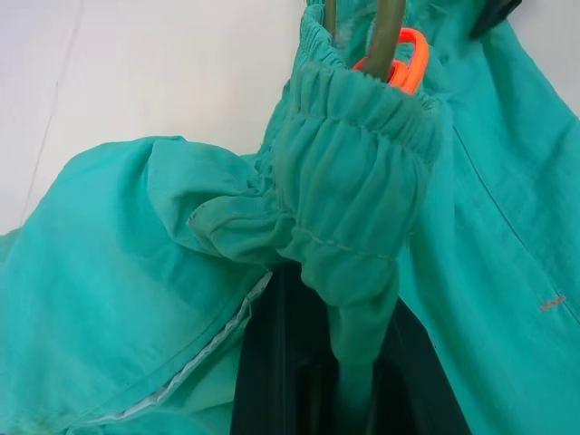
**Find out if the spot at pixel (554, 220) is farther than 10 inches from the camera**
No

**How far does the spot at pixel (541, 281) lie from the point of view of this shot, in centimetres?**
13.6 centimetres

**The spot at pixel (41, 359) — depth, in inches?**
3.7 inches

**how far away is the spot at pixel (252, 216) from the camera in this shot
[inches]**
2.9 inches

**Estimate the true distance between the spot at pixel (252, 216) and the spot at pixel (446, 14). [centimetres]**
17.1 centimetres

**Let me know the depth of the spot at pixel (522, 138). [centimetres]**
16.2 centimetres

